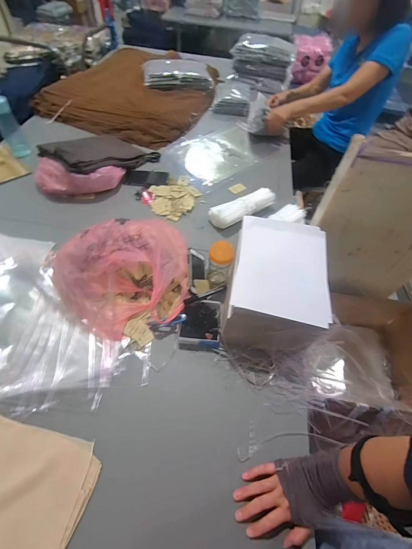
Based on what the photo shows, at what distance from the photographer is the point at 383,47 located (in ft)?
3.211

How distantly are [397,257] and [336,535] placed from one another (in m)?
0.678

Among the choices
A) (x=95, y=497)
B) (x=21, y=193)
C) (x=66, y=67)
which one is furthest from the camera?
(x=66, y=67)

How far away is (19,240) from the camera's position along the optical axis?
791mm

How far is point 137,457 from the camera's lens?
1.699 feet

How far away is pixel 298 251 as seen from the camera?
624 mm

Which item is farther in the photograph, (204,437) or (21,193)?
(21,193)

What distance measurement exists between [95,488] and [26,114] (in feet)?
4.675

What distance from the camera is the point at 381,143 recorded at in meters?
1.760

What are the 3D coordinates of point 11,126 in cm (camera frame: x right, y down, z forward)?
(-71.9, -54.5, 97.6)

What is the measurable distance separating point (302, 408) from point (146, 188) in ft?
2.727

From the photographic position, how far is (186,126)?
47.18 inches

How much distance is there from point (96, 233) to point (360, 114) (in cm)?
122.2

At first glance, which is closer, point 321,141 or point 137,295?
point 137,295

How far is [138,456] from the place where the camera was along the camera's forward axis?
0.520m

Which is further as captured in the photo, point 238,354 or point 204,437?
point 238,354

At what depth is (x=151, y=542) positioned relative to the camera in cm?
46.2

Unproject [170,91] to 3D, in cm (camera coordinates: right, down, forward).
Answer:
(-17.8, -91.6, 132.1)

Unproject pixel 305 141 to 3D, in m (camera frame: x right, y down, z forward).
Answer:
(0.501, -0.672, 1.338)

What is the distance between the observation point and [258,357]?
0.627m

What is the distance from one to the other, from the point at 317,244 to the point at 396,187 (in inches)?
8.28

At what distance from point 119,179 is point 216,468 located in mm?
898

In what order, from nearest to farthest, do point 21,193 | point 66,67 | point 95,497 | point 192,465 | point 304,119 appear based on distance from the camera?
1. point 95,497
2. point 192,465
3. point 21,193
4. point 66,67
5. point 304,119
